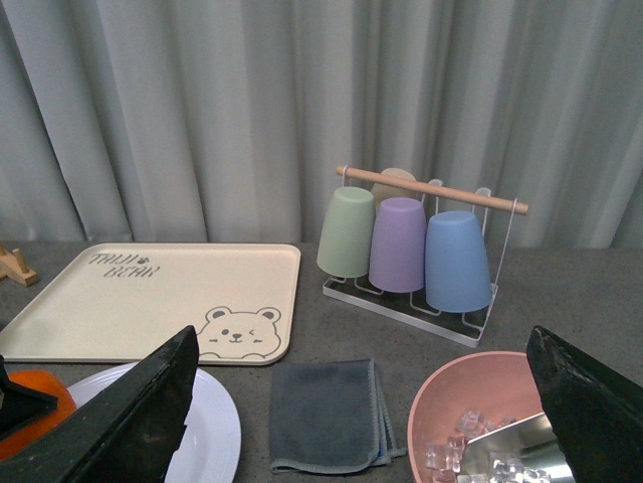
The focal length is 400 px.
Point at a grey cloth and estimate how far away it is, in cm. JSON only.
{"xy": [332, 428], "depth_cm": 40.4}
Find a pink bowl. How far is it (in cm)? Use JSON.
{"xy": [492, 382], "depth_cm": 37.4}
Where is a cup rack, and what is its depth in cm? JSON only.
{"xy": [409, 309], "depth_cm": 55.8}
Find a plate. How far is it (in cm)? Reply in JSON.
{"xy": [206, 457], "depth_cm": 36.2}
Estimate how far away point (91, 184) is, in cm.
68.0
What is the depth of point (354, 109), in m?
0.630
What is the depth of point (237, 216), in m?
0.719
